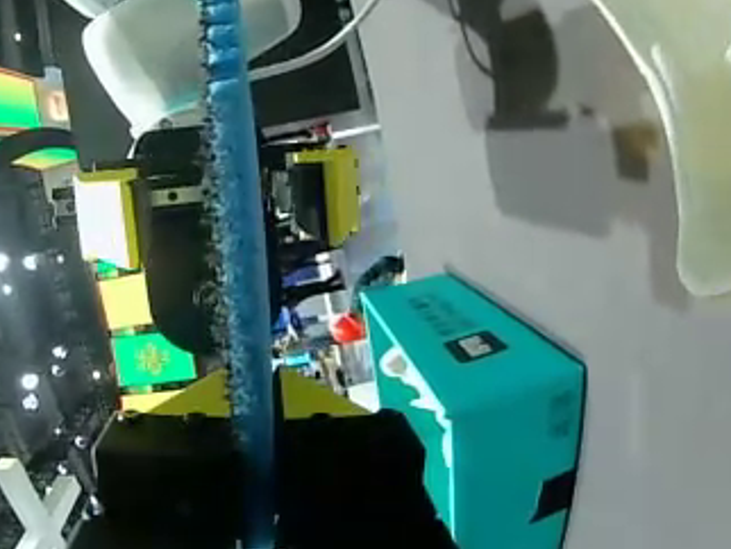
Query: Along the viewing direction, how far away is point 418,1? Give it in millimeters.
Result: 550 millimeters.
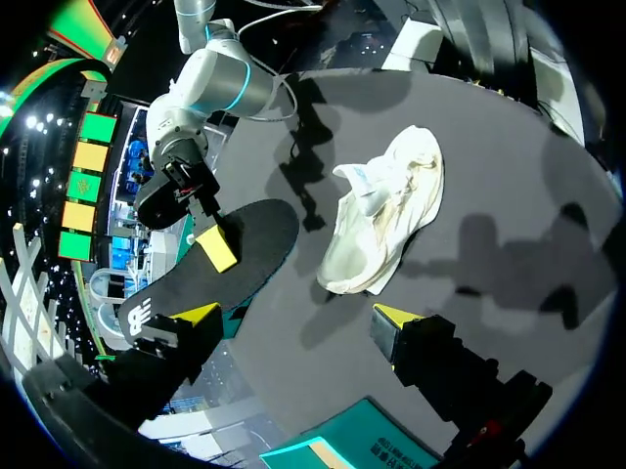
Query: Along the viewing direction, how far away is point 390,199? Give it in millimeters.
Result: 233 millimeters.
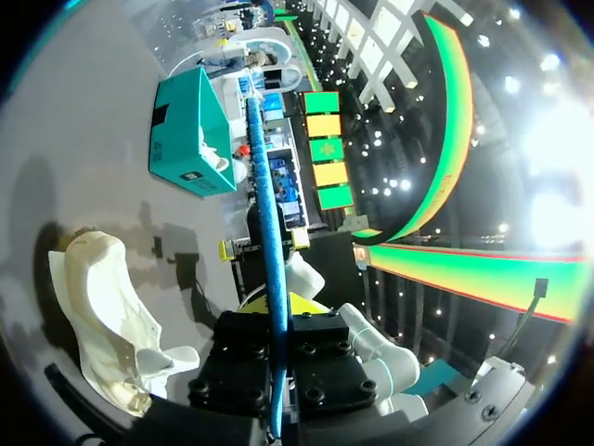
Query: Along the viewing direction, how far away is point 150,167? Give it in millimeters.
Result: 359 millimeters.
